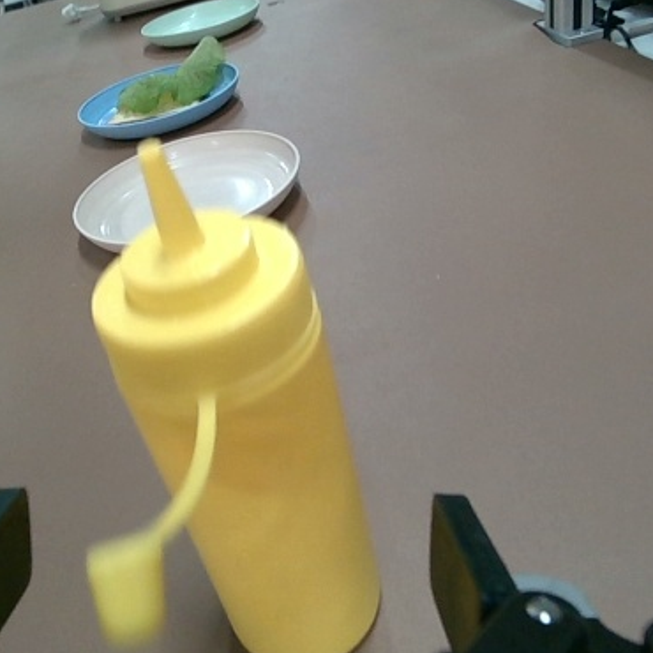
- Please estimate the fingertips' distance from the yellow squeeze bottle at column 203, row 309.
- 4.9 cm.
